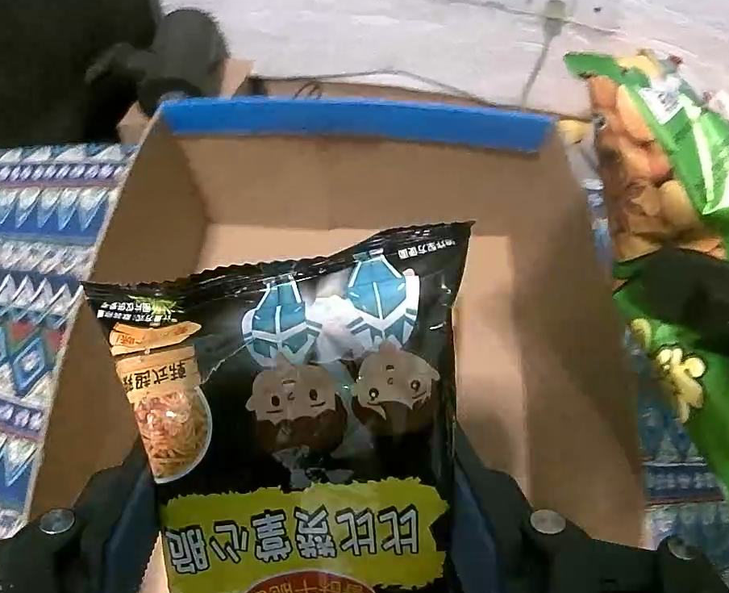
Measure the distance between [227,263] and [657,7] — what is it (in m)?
0.876

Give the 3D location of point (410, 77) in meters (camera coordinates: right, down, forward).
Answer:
(0.099, -0.427, 0.906)

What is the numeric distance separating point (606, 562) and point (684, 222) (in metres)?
0.080

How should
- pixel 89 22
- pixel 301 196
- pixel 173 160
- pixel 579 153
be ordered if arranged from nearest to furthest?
pixel 173 160, pixel 301 196, pixel 89 22, pixel 579 153

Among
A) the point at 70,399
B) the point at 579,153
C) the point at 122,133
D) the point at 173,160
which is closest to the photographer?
the point at 70,399

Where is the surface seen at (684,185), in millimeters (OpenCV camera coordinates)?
(78, -26, 99)

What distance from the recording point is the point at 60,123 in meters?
0.587

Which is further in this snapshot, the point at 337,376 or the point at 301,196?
the point at 301,196

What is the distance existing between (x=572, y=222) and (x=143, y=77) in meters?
0.707

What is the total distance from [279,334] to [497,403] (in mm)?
222

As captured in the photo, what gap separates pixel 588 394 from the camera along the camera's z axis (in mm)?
207

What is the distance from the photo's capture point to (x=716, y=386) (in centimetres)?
10.5

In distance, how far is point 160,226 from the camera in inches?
10.36

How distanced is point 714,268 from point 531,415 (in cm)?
18.9

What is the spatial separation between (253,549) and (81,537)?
37mm

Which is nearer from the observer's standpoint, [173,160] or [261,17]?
[173,160]

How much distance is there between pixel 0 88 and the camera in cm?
44.1

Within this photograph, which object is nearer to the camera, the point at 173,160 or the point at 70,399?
the point at 70,399

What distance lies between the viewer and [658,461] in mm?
267

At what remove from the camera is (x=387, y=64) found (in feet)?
2.897

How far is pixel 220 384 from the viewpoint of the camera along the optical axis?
95mm

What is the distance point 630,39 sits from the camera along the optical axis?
0.742 metres

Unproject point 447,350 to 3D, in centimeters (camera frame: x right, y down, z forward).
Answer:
(1.7, 1.1, 10.1)
